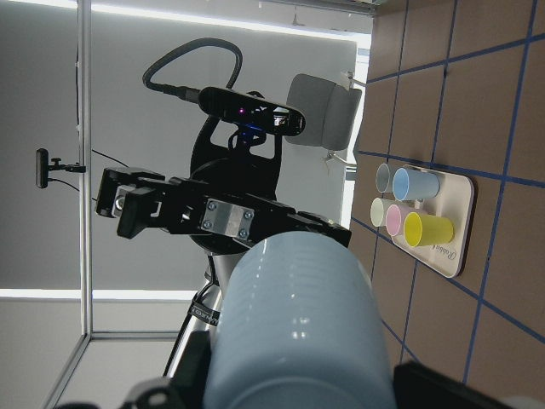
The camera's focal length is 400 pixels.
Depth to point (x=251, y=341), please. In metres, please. 0.110
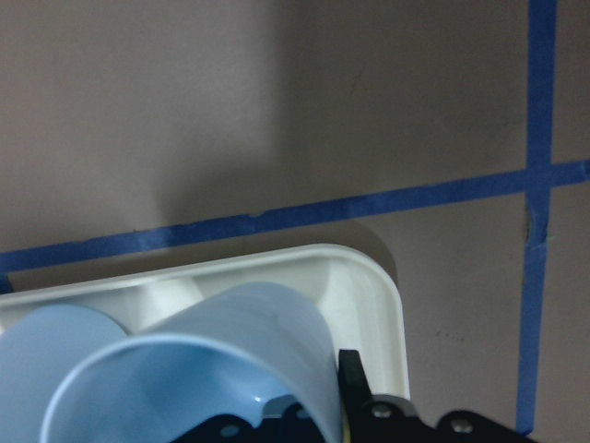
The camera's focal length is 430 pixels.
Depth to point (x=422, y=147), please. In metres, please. 0.172
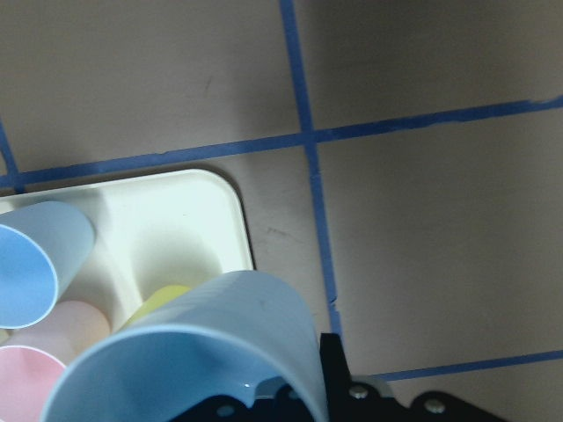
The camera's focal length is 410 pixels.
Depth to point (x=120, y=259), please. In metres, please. 0.348
